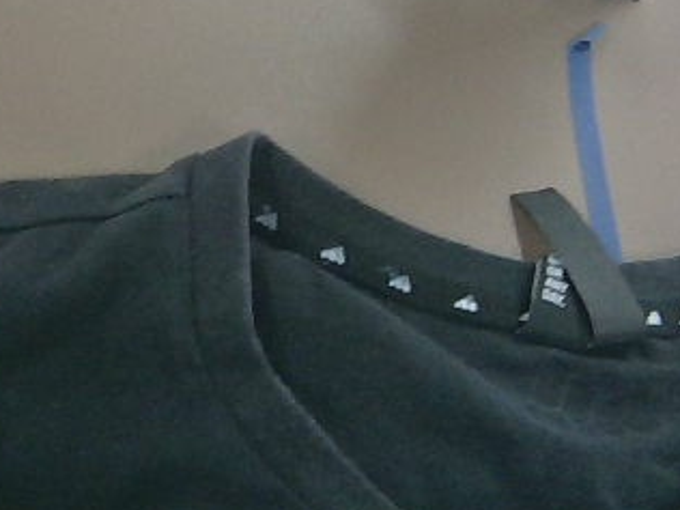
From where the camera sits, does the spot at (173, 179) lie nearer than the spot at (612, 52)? Yes.
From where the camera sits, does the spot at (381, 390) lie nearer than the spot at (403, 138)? Yes.
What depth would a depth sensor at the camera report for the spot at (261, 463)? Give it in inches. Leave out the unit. 9.4
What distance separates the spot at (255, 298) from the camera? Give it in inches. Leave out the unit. 10.1
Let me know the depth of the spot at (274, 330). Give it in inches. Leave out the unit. 10.0
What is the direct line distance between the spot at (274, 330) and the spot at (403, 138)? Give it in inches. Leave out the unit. 3.4
